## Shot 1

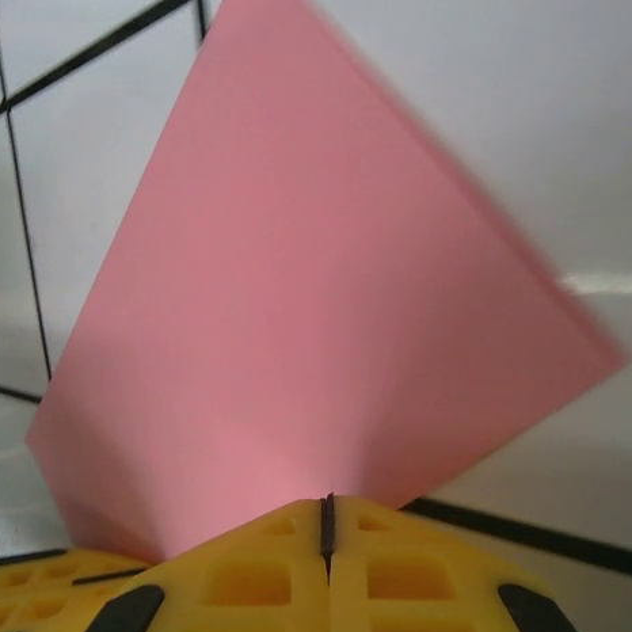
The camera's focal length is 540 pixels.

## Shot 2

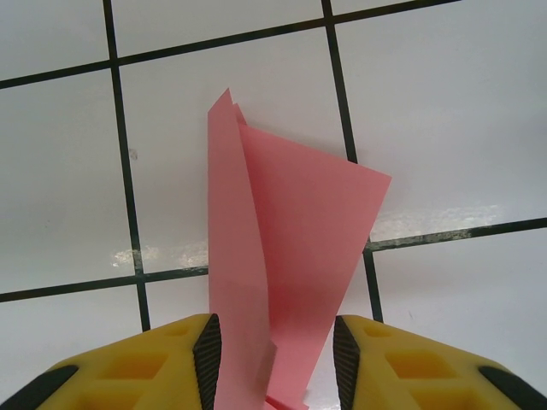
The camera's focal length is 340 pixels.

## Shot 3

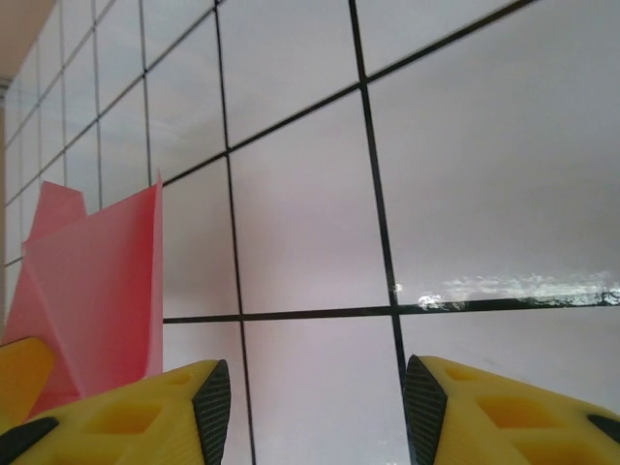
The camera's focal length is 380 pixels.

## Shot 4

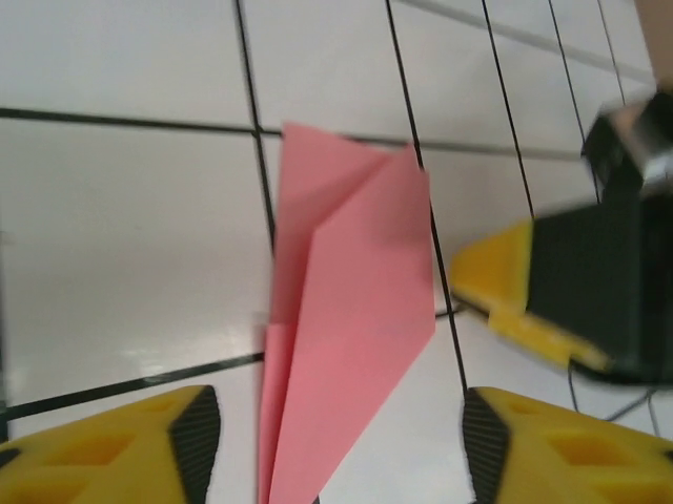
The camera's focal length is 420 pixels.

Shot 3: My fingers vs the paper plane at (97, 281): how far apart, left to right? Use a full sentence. The left/right displacement of the paper plane at (97, 281) relative to the tool tip is 3.9 in left.
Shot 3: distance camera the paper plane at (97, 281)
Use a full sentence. The camera sees the paper plane at (97, 281) at a depth of 6.8 in.
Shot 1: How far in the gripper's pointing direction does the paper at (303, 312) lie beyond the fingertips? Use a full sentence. The remaining forward travel before the fingers are even with the paper at (303, 312) is 1.0 in.
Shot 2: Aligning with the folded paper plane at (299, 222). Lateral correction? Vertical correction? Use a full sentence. The horizontal and vertical correction to target the folded paper plane at (299, 222) is 0.4 in right and 0.1 in up.
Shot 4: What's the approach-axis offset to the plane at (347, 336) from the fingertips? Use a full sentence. Depth-wise, along the approach, the plane at (347, 336) lies in front of the fingers by 3.5 in.
